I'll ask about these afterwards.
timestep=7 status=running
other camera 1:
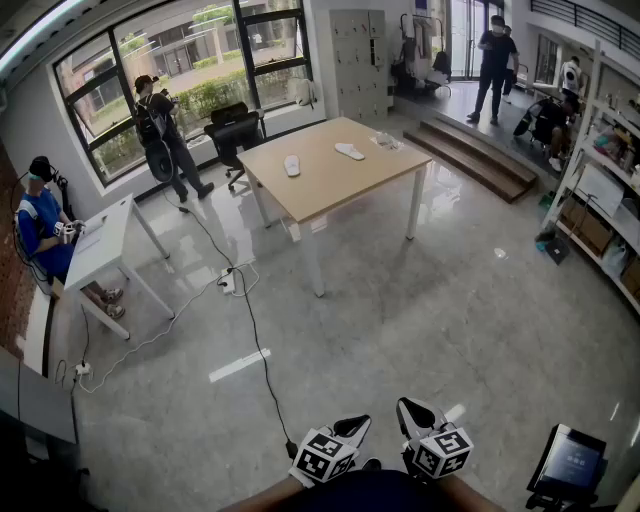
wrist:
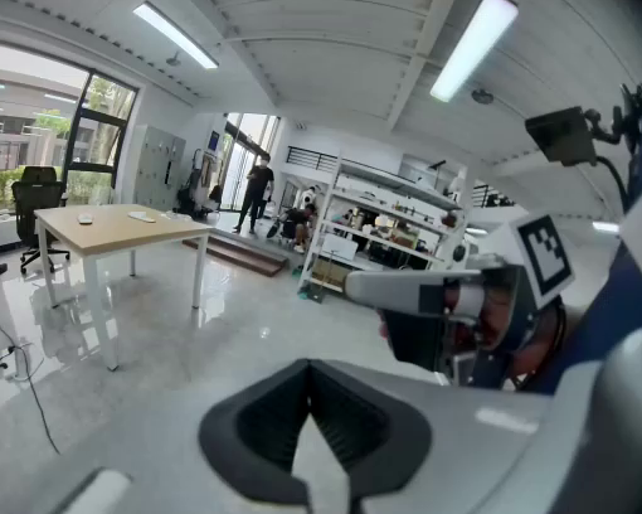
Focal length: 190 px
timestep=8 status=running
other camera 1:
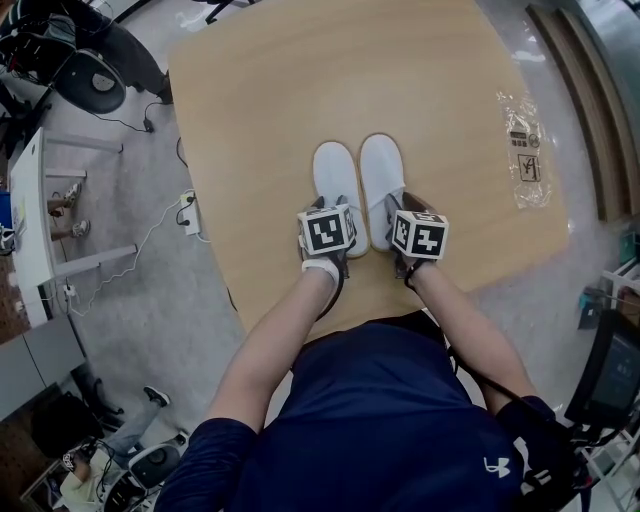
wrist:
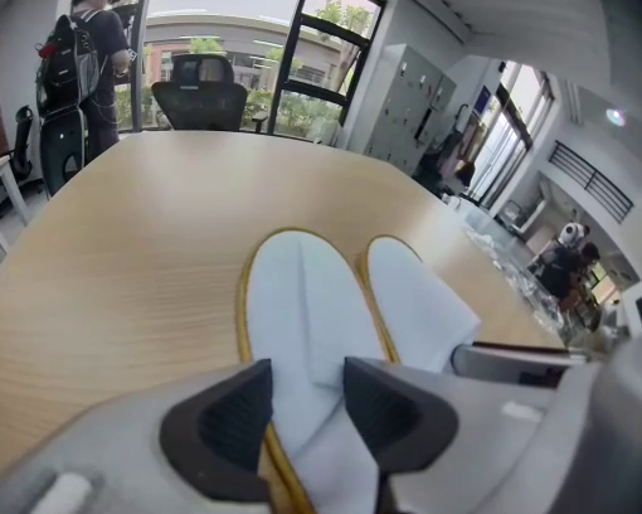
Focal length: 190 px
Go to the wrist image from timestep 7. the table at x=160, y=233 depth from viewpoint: 0.82 meters.
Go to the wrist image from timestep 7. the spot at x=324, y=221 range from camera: 2.47 meters.
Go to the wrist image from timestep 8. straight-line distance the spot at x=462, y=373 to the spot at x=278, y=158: 0.46 meters.
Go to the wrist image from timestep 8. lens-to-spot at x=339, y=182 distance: 0.38 meters.
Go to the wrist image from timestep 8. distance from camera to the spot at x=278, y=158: 0.39 meters.
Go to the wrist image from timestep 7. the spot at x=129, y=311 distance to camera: 1.00 meters.
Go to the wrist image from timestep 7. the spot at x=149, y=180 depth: 2.24 meters.
